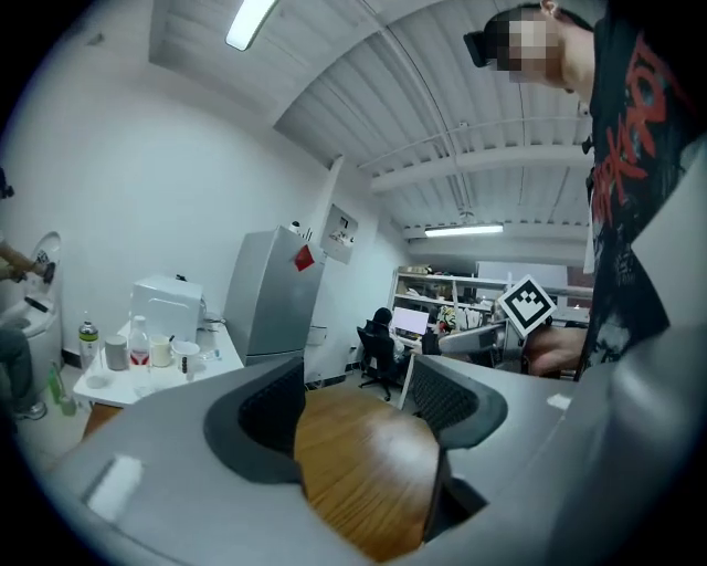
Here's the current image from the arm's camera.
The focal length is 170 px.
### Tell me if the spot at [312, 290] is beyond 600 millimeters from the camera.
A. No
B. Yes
B

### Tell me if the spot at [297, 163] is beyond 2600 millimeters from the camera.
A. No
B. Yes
A

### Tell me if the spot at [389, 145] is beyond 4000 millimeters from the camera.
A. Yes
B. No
B

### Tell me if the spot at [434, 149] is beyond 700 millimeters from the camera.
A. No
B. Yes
B

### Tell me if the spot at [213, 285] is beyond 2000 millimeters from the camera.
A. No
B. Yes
A

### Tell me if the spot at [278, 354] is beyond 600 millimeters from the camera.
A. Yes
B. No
A

